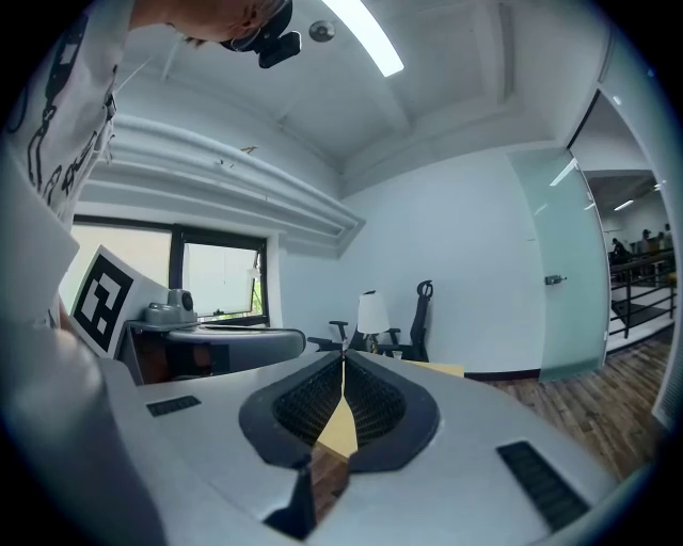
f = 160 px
<question>How far away from the viewer does the surface at (449,161) sit, in meters?</question>
<answer>1.43 meters</answer>
<question>Can you tell how far the surface at (210,273) is from the camera, in meters?</question>
<answer>1.39 meters</answer>
<question>Tell me the distance from the camera to the surface at (435,333). I need it in meters.</question>
<answer>1.52 meters</answer>
